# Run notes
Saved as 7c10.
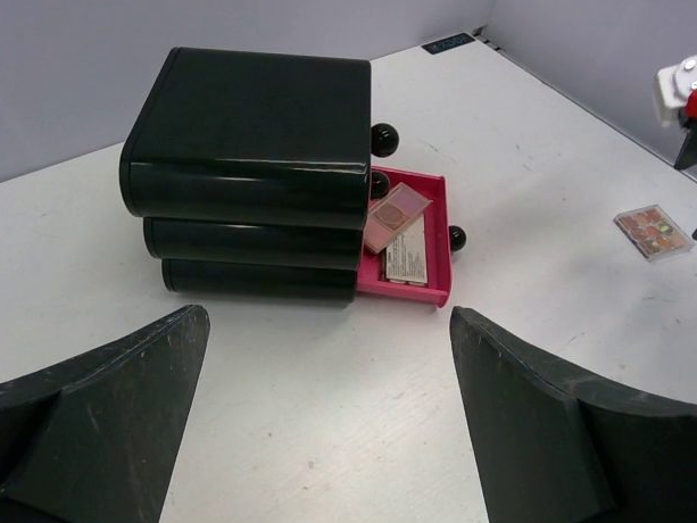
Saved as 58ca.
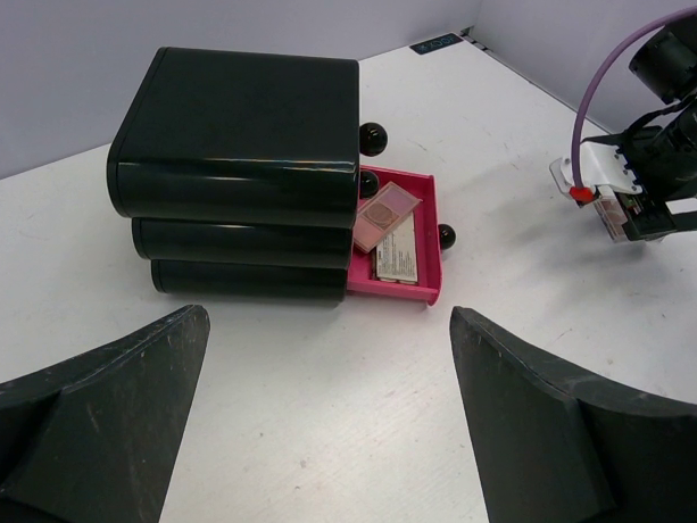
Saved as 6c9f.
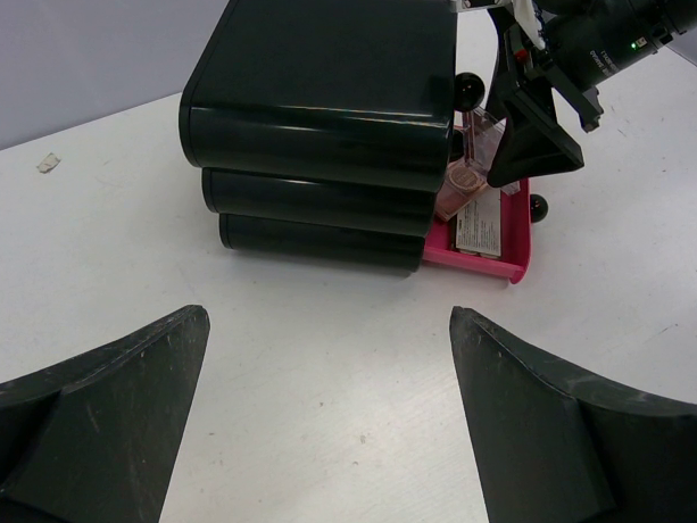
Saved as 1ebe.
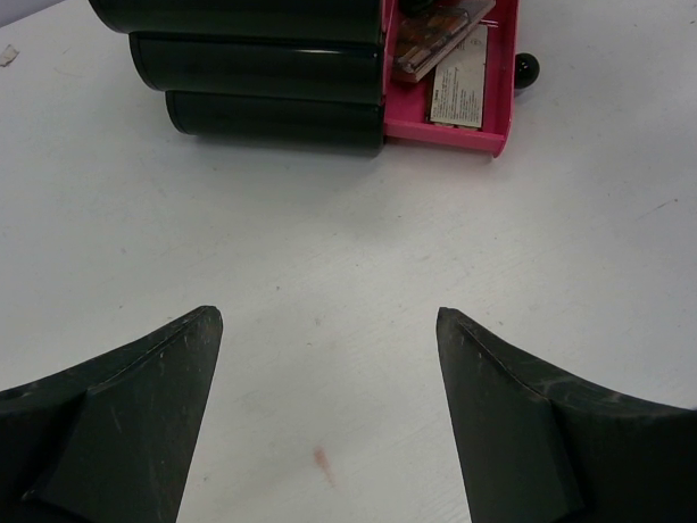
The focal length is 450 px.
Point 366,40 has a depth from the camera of 0.285 m.
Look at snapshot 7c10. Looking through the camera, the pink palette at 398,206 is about 0.526 m away.
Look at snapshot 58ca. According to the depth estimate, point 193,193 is 0.342 m from the camera.
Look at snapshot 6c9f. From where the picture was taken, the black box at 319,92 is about 0.313 m away.
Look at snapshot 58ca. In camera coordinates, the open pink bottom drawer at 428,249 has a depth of 0.502 m.
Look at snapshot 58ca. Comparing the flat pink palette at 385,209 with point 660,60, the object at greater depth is the flat pink palette at 385,209.
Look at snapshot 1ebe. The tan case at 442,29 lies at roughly 0.405 m from the camera.
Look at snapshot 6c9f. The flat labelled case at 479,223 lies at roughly 0.452 m from the camera.
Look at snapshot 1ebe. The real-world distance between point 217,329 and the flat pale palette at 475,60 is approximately 0.370 m.
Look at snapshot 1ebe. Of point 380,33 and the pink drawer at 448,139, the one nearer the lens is point 380,33.
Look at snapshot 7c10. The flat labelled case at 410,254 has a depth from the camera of 0.497 m.
